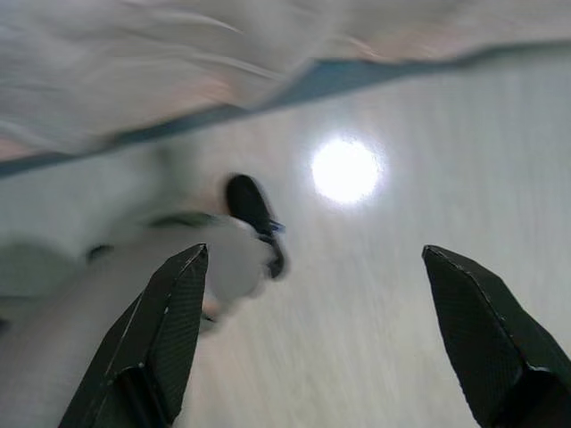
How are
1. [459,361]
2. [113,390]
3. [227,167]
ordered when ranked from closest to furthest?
[113,390] → [459,361] → [227,167]

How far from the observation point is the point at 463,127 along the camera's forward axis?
2.139 ft

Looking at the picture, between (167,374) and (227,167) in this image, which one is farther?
(227,167)

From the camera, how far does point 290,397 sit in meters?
0.713

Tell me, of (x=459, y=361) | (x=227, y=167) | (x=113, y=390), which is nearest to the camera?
(x=113, y=390)

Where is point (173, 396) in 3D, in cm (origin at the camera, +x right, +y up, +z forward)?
(-2.5, -4.1, 7.9)

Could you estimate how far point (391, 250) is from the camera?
0.681 m

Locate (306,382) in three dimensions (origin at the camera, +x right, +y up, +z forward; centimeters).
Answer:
(4.2, -34.1, 71.1)

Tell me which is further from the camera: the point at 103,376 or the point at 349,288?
the point at 349,288

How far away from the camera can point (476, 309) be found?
8.2 cm

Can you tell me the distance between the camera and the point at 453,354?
0.093m

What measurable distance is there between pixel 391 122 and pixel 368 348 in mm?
434

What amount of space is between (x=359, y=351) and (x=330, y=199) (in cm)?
30.8

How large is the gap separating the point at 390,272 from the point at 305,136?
0.302 meters

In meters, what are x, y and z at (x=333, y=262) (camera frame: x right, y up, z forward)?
(0.091, -0.100, 0.681)

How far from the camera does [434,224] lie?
0.676 meters

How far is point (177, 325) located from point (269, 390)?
27.91 inches

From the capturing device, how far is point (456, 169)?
2.174ft

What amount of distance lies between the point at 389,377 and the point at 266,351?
253 mm

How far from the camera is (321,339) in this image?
0.700m

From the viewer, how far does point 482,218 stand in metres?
0.676

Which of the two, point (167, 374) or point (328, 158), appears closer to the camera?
point (167, 374)

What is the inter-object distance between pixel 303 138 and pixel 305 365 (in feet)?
1.432
